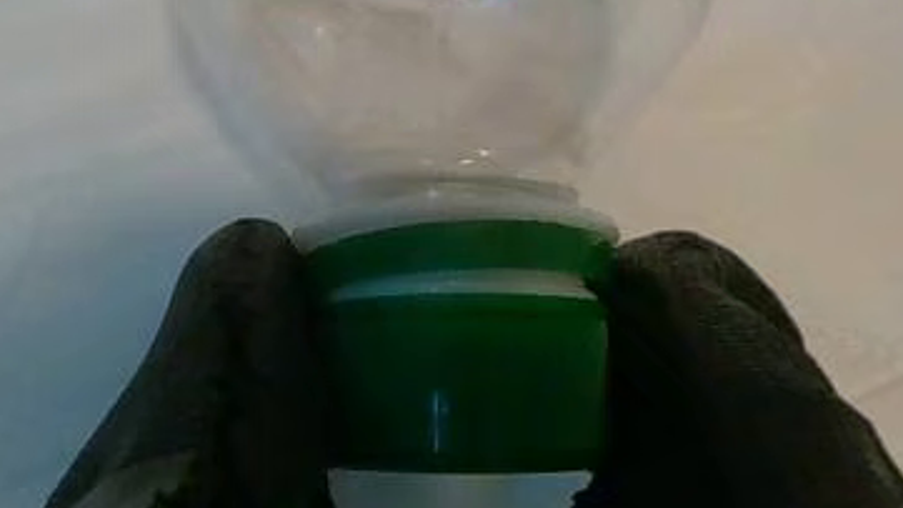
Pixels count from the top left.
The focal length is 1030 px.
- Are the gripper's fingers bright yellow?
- No, they are dark.
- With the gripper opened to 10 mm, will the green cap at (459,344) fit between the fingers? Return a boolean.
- false
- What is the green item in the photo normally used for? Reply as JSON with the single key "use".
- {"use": "closing a bottle or container"}
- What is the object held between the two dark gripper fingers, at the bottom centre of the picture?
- A green cap
